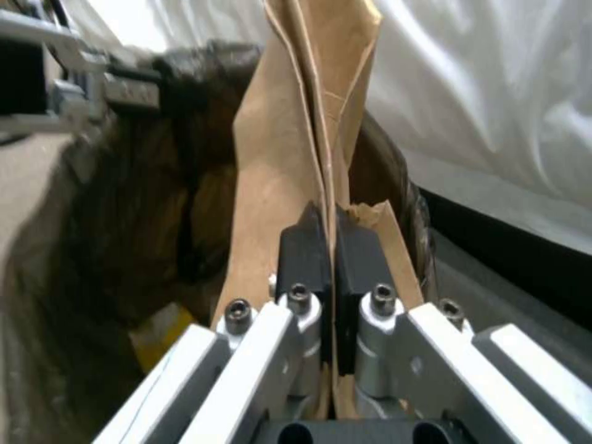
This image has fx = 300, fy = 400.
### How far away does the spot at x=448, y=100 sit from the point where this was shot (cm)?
Approximately 35.7 centimetres

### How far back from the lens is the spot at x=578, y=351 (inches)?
Approximately 15.4 inches

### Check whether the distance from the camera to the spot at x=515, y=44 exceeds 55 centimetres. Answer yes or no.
No

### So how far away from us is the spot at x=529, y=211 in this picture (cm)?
Approximately 35.0 centimetres

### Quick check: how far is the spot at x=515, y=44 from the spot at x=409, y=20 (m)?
Approximately 0.111 metres

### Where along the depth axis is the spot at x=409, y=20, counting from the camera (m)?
Approximately 0.351 metres

